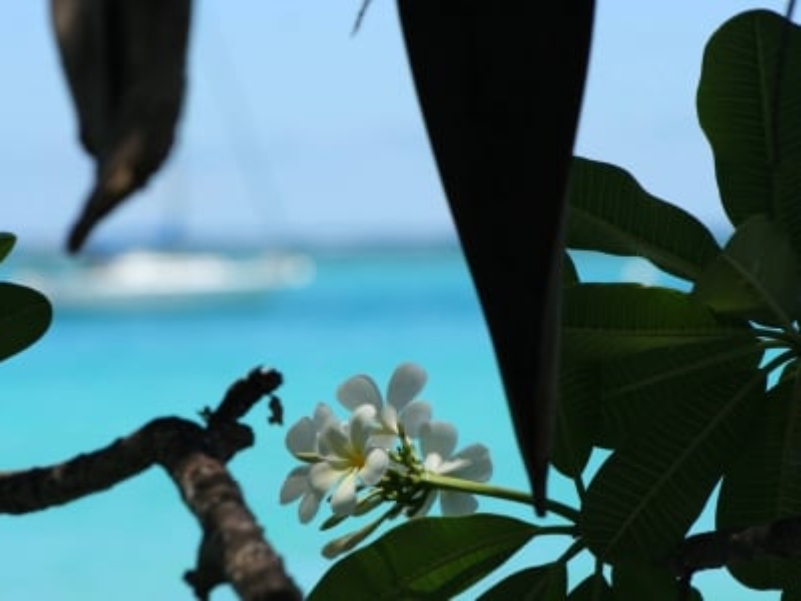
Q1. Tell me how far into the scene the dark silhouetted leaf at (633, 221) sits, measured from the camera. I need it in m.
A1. Approx. 1.52 m.

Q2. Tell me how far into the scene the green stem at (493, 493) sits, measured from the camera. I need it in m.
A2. Approx. 1.49 m.

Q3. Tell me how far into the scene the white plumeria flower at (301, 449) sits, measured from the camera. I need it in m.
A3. Approx. 1.60 m.

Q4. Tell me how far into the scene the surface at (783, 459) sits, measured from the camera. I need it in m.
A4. Approx. 1.47 m.

